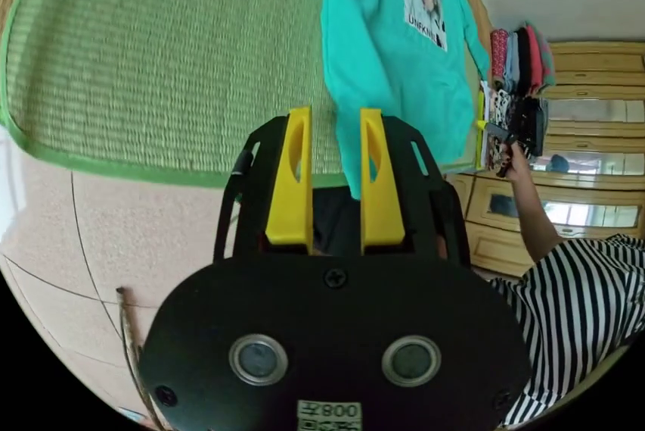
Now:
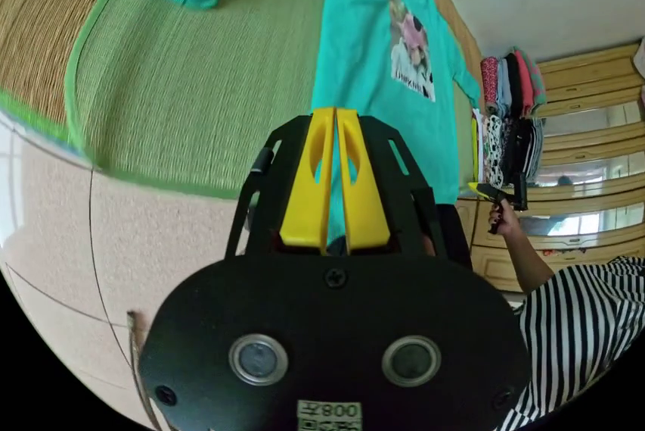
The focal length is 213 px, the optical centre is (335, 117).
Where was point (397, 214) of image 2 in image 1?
on the gripper
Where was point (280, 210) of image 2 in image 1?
on the gripper
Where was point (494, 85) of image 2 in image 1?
[503, 59]
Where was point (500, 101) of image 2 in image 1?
[508, 77]
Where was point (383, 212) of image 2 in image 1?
on the gripper
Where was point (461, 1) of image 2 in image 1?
out of view
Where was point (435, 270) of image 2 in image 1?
on the gripper
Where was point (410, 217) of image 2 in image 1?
on the gripper
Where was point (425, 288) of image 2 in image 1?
on the gripper
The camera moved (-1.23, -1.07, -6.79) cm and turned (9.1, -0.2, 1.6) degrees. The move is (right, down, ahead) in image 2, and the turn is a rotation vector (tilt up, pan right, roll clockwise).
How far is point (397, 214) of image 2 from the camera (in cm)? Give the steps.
Match in image 1: it moves with the camera, so can't triangulate
Estimated depth ≈ 6.8 cm
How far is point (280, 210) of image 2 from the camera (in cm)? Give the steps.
Match in image 1: it moves with the camera, so can't triangulate
Estimated depth ≈ 6.8 cm
